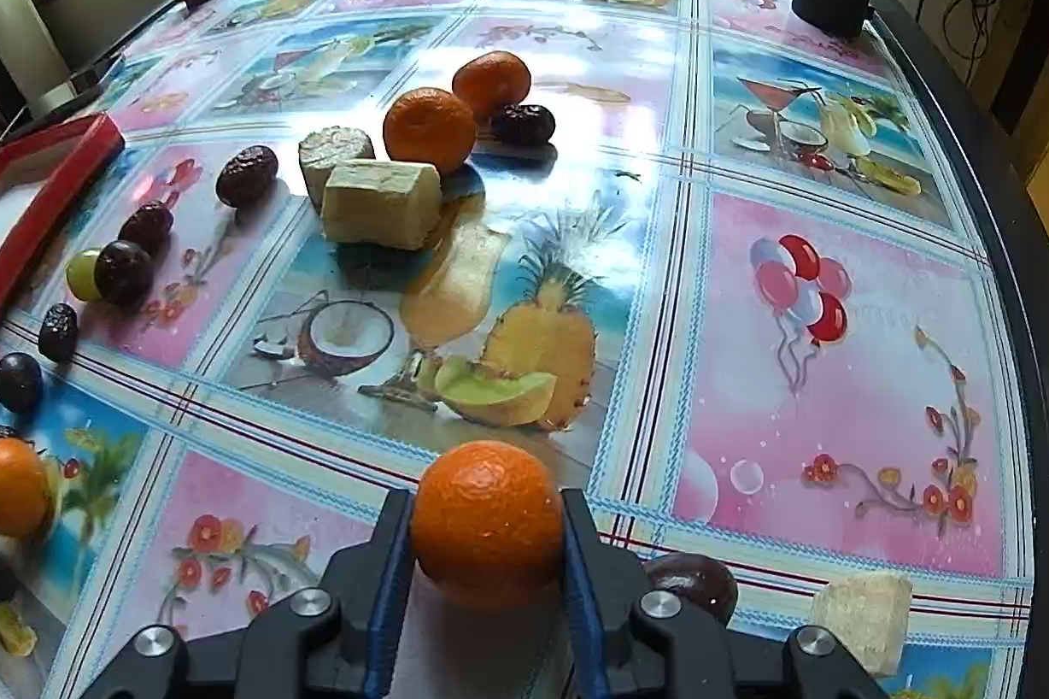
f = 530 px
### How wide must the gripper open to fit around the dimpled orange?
About 3.1 cm.

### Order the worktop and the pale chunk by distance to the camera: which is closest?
The pale chunk is closer.

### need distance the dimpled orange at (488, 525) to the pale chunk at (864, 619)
Somewhere around 8.6 cm.

